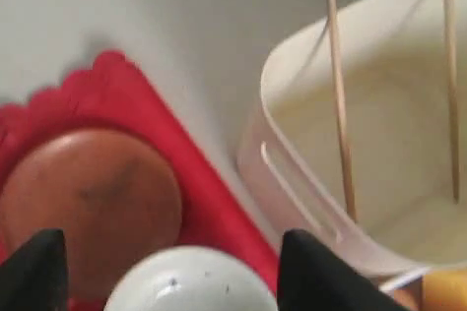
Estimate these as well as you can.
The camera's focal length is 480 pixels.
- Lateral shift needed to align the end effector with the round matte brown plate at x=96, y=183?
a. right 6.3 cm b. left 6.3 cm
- b
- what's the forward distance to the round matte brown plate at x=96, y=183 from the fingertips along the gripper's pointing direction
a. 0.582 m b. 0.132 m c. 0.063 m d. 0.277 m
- d
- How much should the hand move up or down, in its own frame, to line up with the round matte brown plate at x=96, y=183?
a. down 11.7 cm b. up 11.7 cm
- a
